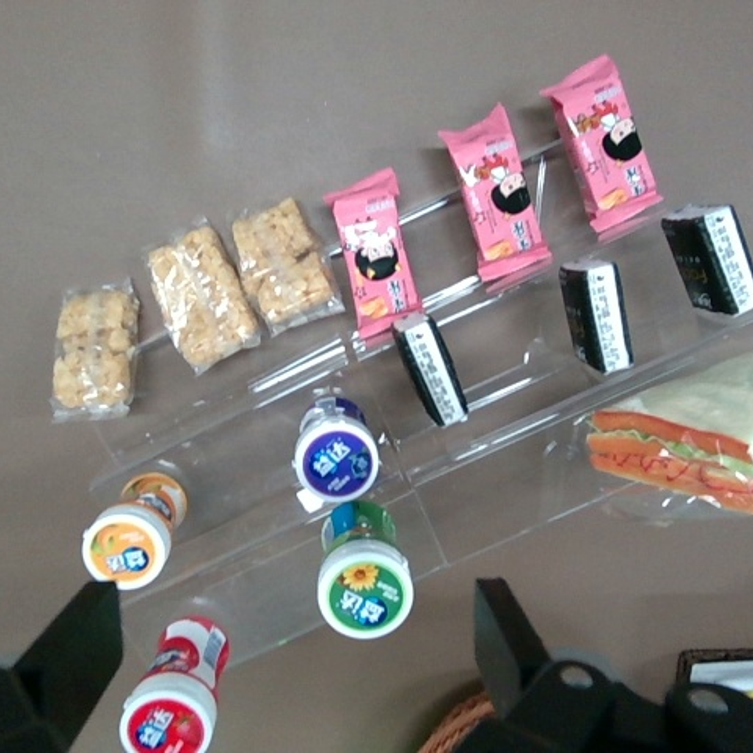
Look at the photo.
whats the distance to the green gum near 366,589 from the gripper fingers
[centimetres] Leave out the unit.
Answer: 20.1
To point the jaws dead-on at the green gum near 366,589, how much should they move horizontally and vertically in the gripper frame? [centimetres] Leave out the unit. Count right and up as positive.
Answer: (2.3, -9.1)
